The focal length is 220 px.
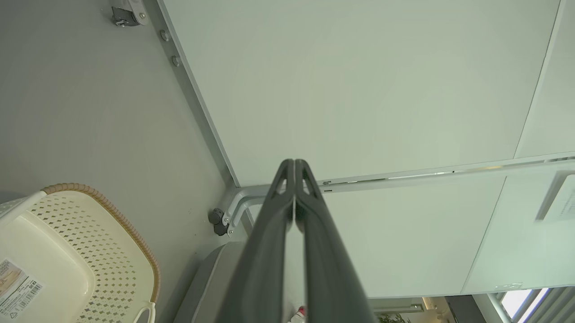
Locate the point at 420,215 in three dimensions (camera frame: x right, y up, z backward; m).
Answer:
(0.620, -0.288, -1.023)

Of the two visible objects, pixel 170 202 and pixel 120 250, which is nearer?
pixel 120 250

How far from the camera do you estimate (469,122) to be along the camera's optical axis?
0.759m

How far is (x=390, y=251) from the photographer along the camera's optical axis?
1186 millimetres

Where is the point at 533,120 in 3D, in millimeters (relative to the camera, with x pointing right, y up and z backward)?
(852, 117, -724)

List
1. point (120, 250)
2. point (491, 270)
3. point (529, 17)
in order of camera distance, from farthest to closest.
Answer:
point (491, 270), point (529, 17), point (120, 250)

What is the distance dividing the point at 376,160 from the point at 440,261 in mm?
823

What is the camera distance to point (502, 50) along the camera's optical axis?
626 mm

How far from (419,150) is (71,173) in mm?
1035

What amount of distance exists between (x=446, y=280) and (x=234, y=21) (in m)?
1.748

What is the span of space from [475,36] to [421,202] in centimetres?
67.4

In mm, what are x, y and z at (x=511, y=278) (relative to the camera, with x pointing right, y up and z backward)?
(1317, -741, -1219)

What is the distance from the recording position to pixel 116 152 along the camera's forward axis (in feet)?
1.755

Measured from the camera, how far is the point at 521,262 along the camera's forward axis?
1.128 meters

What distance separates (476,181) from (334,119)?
65.9 cm

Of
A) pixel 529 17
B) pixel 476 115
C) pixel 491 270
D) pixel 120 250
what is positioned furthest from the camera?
pixel 491 270

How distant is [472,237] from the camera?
106.7 cm

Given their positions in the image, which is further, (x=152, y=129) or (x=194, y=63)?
(x=194, y=63)

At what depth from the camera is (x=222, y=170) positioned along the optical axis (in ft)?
3.312

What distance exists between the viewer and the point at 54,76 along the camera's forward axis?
0.417 meters

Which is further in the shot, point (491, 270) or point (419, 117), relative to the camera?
point (491, 270)

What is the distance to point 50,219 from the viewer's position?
0.351m

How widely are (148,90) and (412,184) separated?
104.0 cm
